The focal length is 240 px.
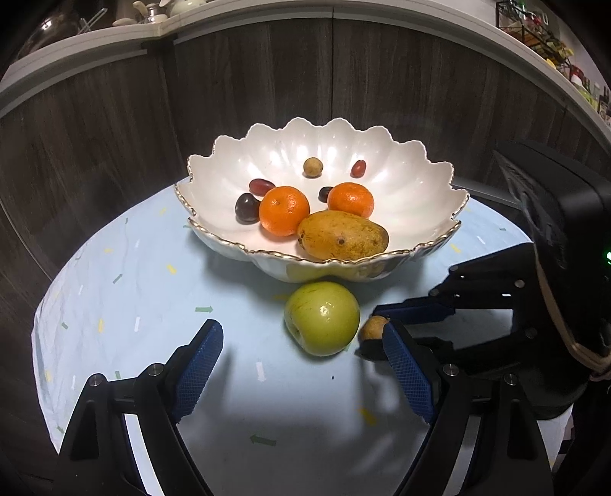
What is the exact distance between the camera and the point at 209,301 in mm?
183

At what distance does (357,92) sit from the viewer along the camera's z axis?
1.183ft

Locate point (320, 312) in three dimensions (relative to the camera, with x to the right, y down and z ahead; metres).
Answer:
(0.010, 0.030, 0.130)

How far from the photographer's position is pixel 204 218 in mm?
178

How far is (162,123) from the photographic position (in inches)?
16.49

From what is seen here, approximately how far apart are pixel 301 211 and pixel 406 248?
97mm

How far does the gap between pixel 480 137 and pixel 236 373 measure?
0.594 metres

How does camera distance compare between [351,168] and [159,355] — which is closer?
[159,355]

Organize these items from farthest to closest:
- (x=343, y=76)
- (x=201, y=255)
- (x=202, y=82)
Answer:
(x=202, y=82) > (x=343, y=76) > (x=201, y=255)

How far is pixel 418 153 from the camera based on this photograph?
252 millimetres

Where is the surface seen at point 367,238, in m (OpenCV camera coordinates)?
(0.050, -0.016, 0.174)

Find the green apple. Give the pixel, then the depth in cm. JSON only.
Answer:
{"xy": [323, 319], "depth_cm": 12.7}

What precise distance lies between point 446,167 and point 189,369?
0.285m

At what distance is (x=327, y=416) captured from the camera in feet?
0.404

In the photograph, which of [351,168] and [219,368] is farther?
[351,168]

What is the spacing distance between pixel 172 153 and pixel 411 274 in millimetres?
591

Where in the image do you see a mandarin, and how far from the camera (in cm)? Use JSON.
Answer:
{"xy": [285, 210], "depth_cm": 19.9}

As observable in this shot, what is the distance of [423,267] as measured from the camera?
203 mm

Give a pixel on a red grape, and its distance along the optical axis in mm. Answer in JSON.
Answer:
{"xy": [358, 168], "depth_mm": 294}

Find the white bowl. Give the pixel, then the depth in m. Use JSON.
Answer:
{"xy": [412, 179], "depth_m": 0.256}

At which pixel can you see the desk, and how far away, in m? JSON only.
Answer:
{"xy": [126, 290], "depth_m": 0.184}

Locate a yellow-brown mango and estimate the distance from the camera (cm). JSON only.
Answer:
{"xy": [342, 235], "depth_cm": 17.3}

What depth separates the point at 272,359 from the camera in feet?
0.496
